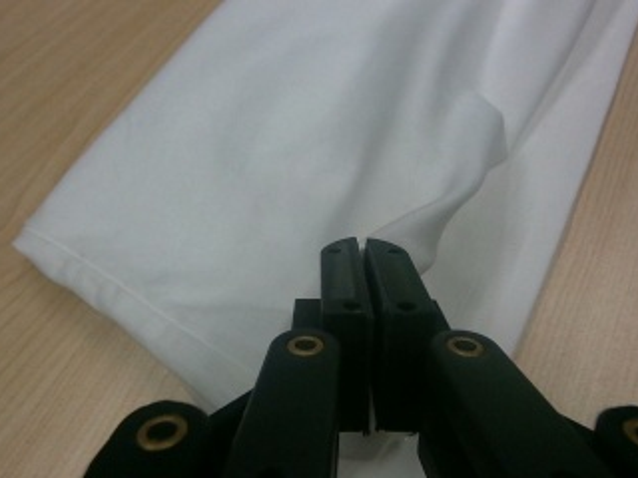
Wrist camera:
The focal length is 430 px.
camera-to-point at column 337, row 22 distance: 20 centimetres
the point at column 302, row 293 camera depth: 14 centimetres
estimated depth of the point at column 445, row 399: 6 centimetres
